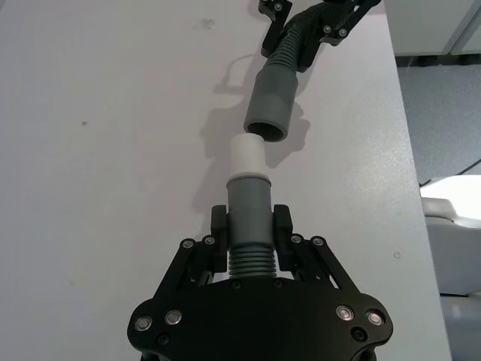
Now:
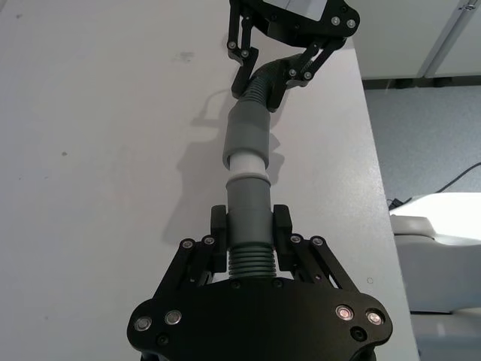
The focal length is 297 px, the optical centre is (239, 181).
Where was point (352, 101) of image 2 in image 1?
[382, 70]
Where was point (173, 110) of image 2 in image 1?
[194, 78]
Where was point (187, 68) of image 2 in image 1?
[208, 34]
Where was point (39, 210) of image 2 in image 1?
[62, 176]
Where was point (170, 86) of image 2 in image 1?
[191, 53]
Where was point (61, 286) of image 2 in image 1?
[86, 250]
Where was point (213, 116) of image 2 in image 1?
[237, 82]
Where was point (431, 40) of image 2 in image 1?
[462, 13]
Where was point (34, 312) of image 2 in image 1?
[61, 275]
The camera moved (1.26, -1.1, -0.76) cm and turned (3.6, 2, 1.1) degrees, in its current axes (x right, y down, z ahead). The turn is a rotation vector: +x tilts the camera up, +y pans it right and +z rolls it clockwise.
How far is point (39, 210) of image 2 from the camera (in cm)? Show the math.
Match in image 1: (62, 176)
Lens distortion: small
Without the rotation = (62, 176) rotated by (-3.6, -2, -1.1) degrees = (48, 198)
Disparity in y = 198 - 210 = -12 px
Pixels from centre = 198 - 181 = 17 px
Depth = (focal length · move down - pixels from centre · move ahead) / disparity = (297 · (-1.1) - 17 · (-0.76)) / (-12) = (-326.7 - (-12.92)) / (-12) = -313.78 / (-12) = 26.1 cm
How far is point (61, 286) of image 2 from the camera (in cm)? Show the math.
Match in image 1: (86, 250)
Lens distortion: small
Without the rotation = (86, 250) rotated by (-3.6, -2, -1.1) degrees = (71, 275)
Disparity in y = 275 - 286 = -11 px
Pixels from centre = 275 - 181 = 94 px
Depth = (focal length · move down - pixels from centre · move ahead) / disparity = (297 · (-1.1) - 94 · (-0.76)) / (-11) = (-326.7 - (-71.44)) / (-11) = -255.26 / (-11) = 23.2 cm
